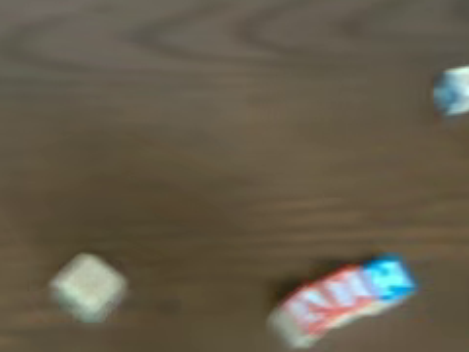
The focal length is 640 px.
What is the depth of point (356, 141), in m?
0.55
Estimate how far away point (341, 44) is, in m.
0.60
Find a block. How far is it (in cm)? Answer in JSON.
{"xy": [466, 87], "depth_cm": 56.3}
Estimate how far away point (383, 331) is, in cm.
47.1
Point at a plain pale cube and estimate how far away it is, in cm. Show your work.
Pixel: (86, 284)
Endpoints: (68, 308), (110, 267)
Apparent size = sqrt((110 - 68)^2 + (308 - 267)^2) = 59 px
True size: about 3.7 cm
Distance from the camera = focal length * true size / apparent size = 640 * 3.7 / 59 = 40.1 cm
